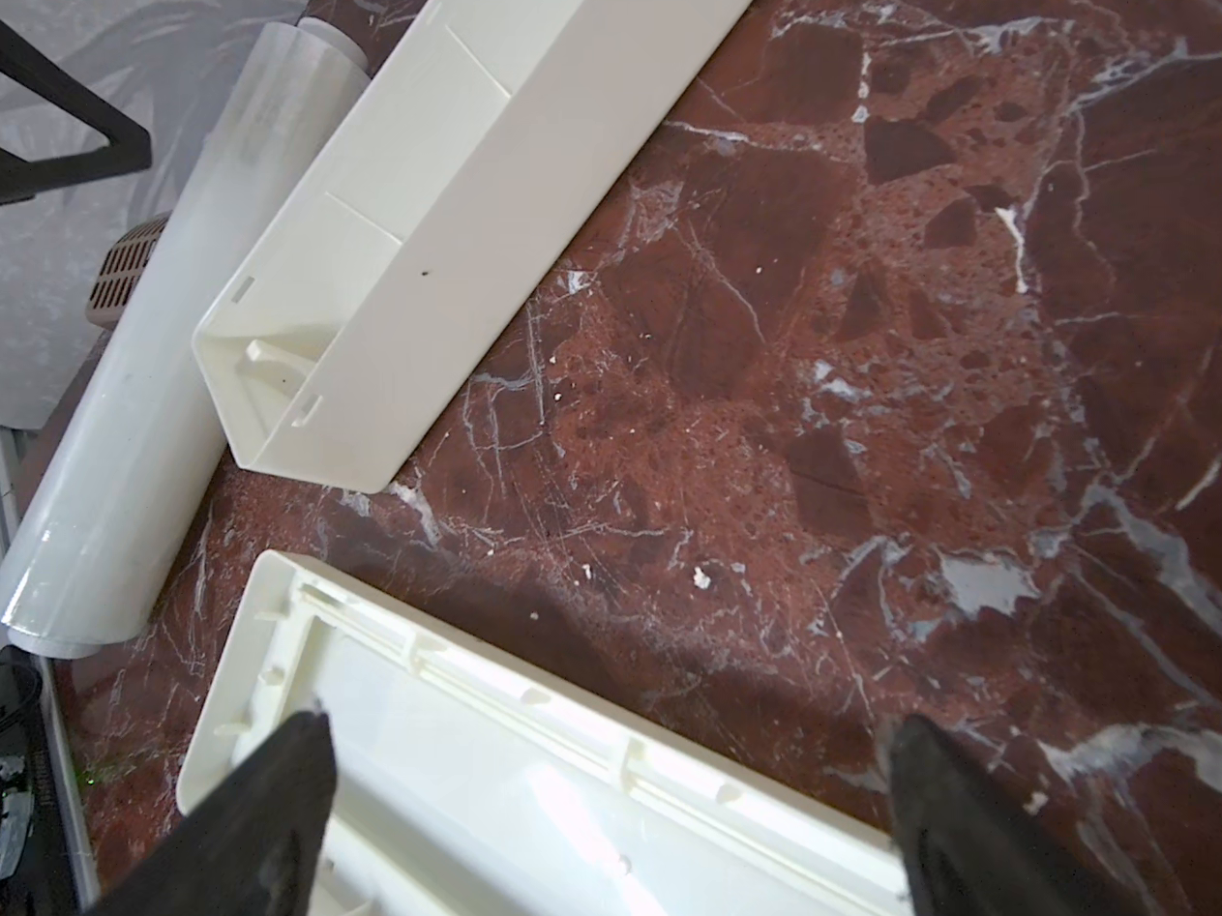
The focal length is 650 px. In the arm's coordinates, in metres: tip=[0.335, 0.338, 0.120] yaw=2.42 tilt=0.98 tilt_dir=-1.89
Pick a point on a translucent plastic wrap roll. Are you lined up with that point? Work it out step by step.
Translucent plastic wrap roll: pixel (116, 499)
Where the gripper would land, going straight down: (803, 710)
Offset right in the image: about -0.304 m
Offset up in the image: about 0.078 m
Image right, in the arm's axes = (cos(yaw), sin(yaw)) = (cos(2.42), sin(2.42)) = (-0.751, 0.661)
Image up, in the arm's axes = (-sin(yaw), cos(yaw)) = (-0.661, -0.751)
Move = offset right * image right + offset up * image up = -0.304 * (-0.751, 0.661) + 0.078 * (-0.661, -0.751) = (0.177, -0.260) m
New position = tip + move = (0.335, 0.338) + (0.177, -0.260) = (0.512, 0.078) m
Length of the move = sqrt(0.177^2 + (-0.260)^2) = 0.315 m
Lined up (within 0.02 m)? 0.315 >= 0.02, so no
